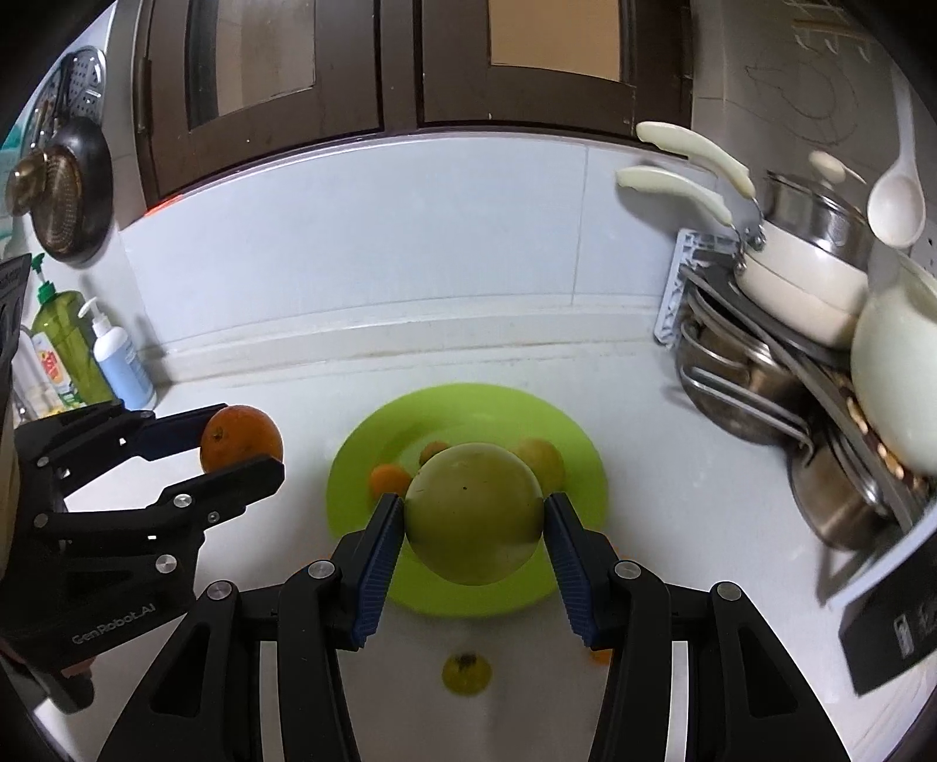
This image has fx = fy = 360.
- Could you figure out which of the big green round fruit at (473, 518) and the small yellowish fruit at (465, 673) is farther away?
- the small yellowish fruit
- Could a parallel gripper set to 0.02 m close around the big green round fruit at (473, 518)? True or false?
- false
